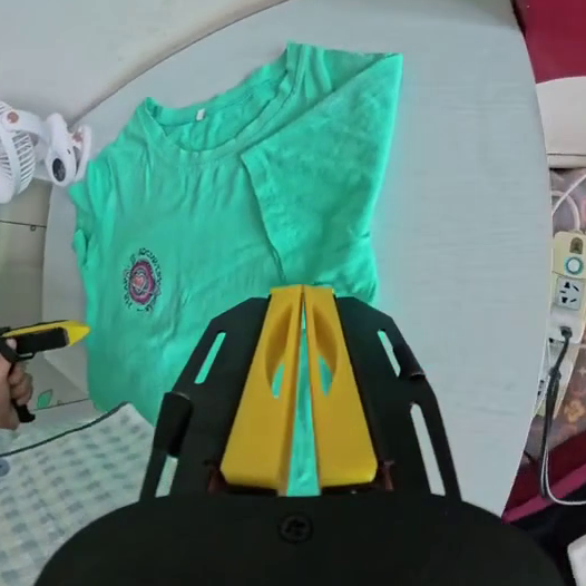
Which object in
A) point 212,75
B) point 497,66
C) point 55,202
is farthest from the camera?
point 55,202

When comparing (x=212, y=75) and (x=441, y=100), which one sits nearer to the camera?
(x=441, y=100)

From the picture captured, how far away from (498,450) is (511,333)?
9.8cm

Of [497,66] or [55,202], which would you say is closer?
[497,66]

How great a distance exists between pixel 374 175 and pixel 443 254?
0.263 ft

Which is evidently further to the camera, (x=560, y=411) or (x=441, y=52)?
(x=560, y=411)

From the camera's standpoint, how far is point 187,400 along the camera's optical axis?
7.4 cm

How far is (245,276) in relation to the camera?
29.5 cm

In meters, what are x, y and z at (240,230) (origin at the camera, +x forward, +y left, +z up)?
(0.298, 0.052, 0.061)

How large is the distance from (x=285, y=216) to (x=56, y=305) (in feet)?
1.883

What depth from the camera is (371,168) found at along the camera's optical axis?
0.224 meters

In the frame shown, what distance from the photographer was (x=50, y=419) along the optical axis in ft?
2.299

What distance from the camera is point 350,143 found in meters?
0.236

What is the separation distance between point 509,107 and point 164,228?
1.232 ft

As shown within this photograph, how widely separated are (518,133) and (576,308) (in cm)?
29.2

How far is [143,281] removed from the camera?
1.223 feet

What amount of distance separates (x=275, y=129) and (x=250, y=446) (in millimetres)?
289

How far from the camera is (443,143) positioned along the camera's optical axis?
21.3 cm

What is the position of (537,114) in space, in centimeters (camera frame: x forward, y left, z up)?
(17.6, -19.4, 14.0)

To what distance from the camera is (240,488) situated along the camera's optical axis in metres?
0.059

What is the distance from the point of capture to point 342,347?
0.087 m

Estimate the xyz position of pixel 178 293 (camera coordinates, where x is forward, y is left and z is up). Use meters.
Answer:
(0.340, 0.130, -0.001)

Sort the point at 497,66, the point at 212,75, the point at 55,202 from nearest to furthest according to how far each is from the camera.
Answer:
the point at 497,66 < the point at 212,75 < the point at 55,202
